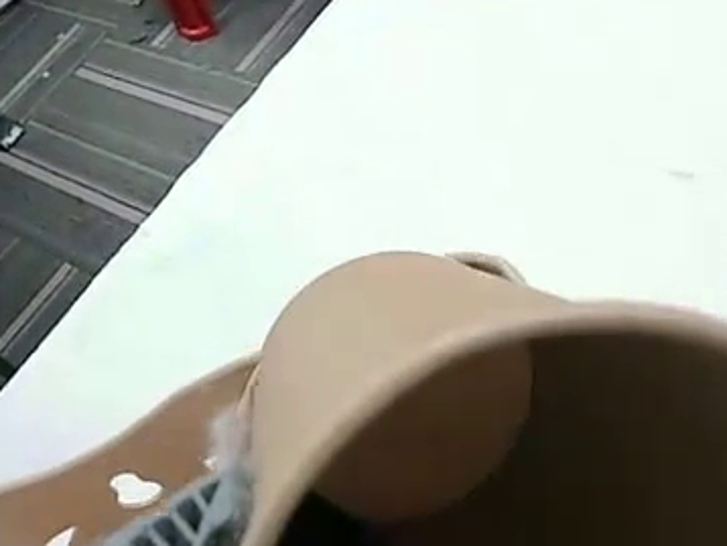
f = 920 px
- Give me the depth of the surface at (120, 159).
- About 1.485 m.
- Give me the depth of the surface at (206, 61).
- About 1.550 m.
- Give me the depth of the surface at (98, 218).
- About 1.428 m.
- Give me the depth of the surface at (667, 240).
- About 0.341 m.
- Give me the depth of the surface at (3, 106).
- About 1.616 m.
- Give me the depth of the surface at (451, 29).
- About 0.409 m.
